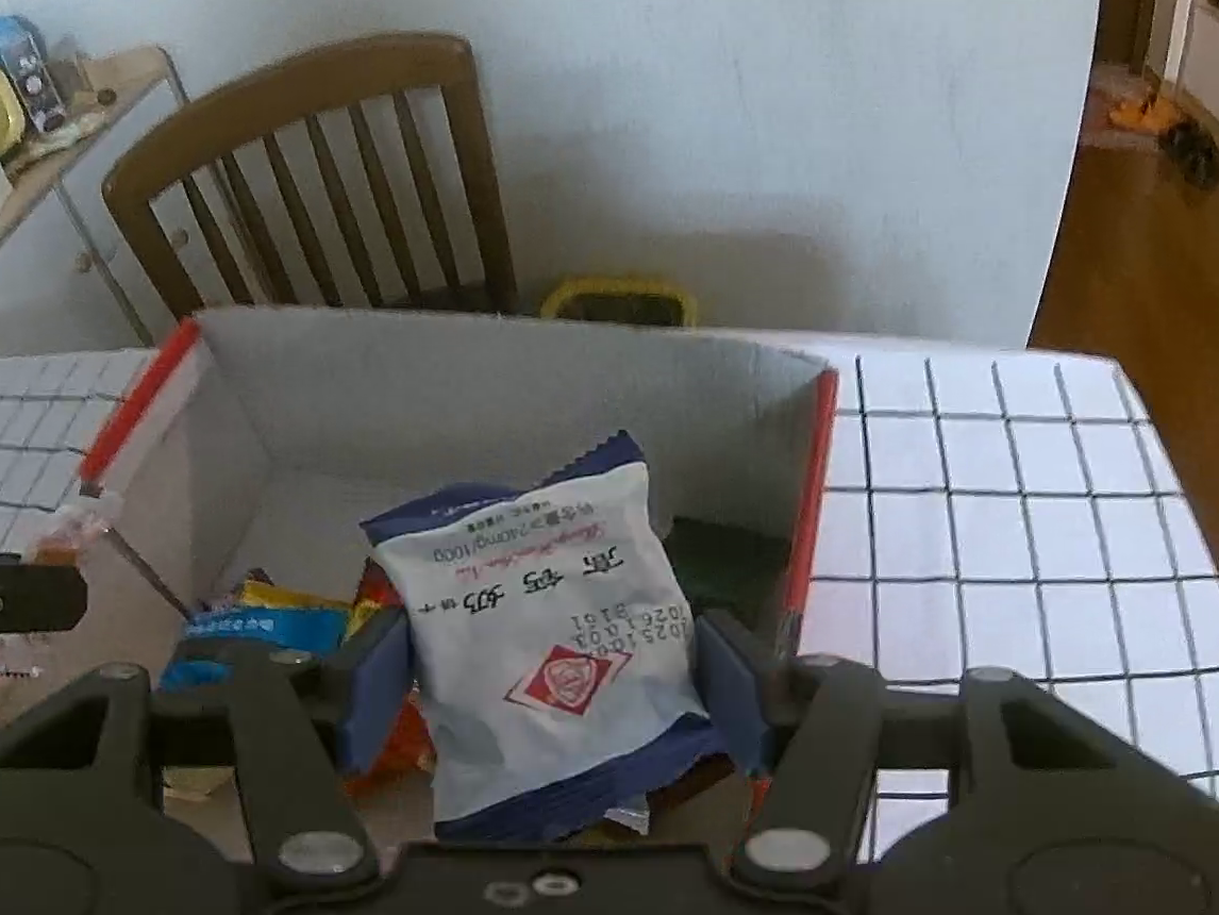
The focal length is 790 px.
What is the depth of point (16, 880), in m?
0.044
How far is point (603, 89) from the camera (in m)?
0.978
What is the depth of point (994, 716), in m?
0.075
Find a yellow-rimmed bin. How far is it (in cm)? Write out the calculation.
Position in the image: (618, 301)
Endpoints: (547, 295), (693, 303)
Apparent size = sqrt((693 - 547)^2 + (303 - 295)^2) = 146 px
Real size: about 22.2 cm
Distance = focal length * real size / apparent size = 790 * 22.2 / 146 = 120.1 cm
